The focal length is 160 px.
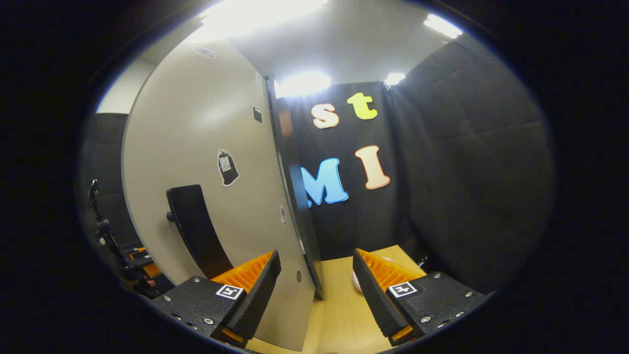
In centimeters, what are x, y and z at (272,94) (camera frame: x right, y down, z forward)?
(-12.1, -27.5, 37.2)

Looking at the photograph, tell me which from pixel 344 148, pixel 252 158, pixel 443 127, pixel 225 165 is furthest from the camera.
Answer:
pixel 344 148

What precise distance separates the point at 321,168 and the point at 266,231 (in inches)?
28.82

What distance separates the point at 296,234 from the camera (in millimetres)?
399

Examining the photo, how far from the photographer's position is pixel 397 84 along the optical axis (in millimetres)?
867

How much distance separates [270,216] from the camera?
0.944 ft

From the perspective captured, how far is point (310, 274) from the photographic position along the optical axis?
0.418 metres

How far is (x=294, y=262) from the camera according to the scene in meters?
0.336

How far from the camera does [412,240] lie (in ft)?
2.847

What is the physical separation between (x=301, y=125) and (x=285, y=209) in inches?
31.65

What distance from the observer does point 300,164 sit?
957mm

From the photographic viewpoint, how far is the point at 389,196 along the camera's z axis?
2.986 ft

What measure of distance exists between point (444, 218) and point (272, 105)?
101.4 cm

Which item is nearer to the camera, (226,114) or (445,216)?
(226,114)

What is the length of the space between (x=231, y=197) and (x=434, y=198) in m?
0.974

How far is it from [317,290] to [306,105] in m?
1.220

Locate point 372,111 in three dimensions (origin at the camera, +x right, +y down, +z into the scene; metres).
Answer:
(0.417, -0.579, 1.005)

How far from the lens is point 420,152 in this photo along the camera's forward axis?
80.1cm

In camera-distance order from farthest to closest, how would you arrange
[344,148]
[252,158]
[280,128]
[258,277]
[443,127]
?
[344,148]
[443,127]
[280,128]
[252,158]
[258,277]

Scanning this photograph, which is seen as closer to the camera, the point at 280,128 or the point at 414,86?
the point at 280,128

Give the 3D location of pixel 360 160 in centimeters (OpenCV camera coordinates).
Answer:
(28.5, -14.4, 95.2)

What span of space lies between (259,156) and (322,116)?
0.864 meters

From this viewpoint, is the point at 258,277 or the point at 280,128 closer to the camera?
the point at 258,277
